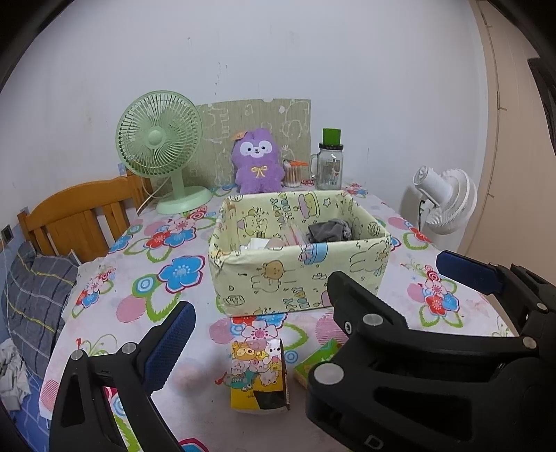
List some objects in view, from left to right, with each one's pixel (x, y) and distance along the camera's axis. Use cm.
green electric fan: [159, 133], 36.4 cm
purple plush toy: [255, 156], 55.0 cm
yellow cartoon box: [256, 378], 16.1 cm
yellow cartoon box: [285, 279], 21.2 cm
cotton swab container: [293, 169], 61.1 cm
glass mason jar mug: [328, 175], 58.0 cm
dark gray cloth: [333, 230], 27.1 cm
white electric fan: [450, 195], 60.0 cm

